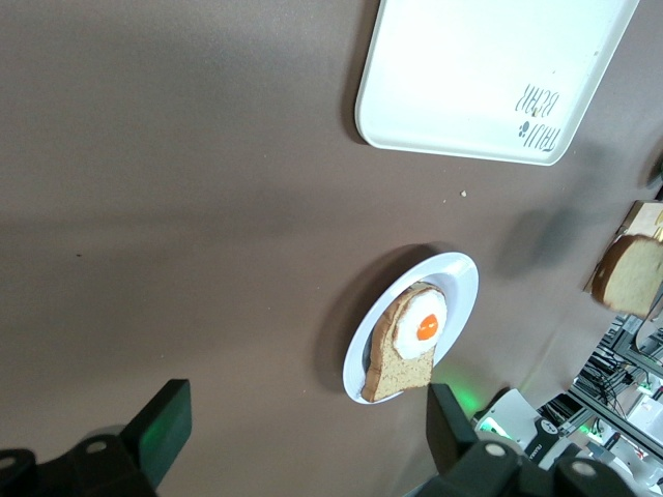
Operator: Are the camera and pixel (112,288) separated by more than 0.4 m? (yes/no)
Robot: no
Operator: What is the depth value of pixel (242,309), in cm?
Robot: Measured from the camera, pixel (242,309) is 34.9 cm away.
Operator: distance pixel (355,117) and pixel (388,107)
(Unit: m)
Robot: The straight-line distance between pixel (355,117) and pixel (388,107) is 0.038 m.
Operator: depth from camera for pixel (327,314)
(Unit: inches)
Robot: The distance between the lens and pixel (327,314) is 16.6 in.
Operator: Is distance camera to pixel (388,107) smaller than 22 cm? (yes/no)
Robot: no
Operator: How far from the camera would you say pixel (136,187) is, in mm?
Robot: The camera is separated from pixel (136,187) by 249 mm.
